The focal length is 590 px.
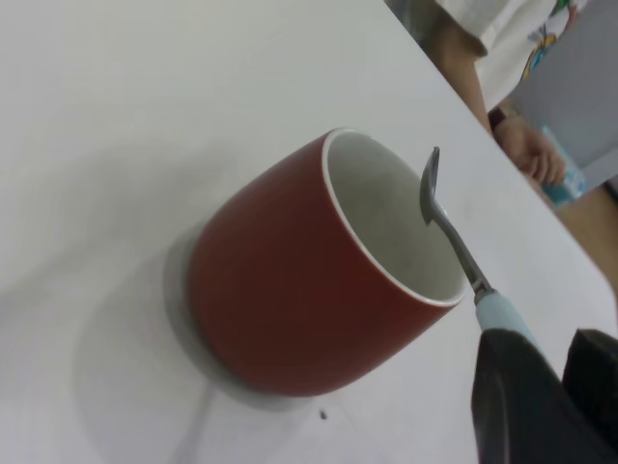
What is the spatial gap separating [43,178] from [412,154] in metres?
0.34

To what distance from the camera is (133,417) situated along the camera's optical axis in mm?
209

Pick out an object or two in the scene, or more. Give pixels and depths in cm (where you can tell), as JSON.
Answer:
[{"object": "person", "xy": [502, 58], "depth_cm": 110.1}, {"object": "cup", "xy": [309, 280], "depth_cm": 20.8}, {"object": "spoon", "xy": [454, 233]}]

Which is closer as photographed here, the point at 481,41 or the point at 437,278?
the point at 437,278

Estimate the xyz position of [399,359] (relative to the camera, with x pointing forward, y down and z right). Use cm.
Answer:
(33.7, 6.8, 4.8)

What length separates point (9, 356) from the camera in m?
0.19

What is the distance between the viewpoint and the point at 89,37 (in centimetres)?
30.1

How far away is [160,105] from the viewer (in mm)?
311

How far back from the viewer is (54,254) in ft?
0.73

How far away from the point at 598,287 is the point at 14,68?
643 mm

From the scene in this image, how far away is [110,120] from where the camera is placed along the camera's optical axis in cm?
28.0

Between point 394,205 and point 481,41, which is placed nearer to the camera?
point 394,205

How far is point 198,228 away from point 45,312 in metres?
0.09

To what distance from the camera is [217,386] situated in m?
0.24

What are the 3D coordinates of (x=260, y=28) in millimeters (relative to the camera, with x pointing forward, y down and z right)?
(438, -155, -41)

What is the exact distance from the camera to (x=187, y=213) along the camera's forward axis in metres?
0.28

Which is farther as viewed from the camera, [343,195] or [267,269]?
[343,195]

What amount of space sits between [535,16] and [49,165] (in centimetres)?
101.5
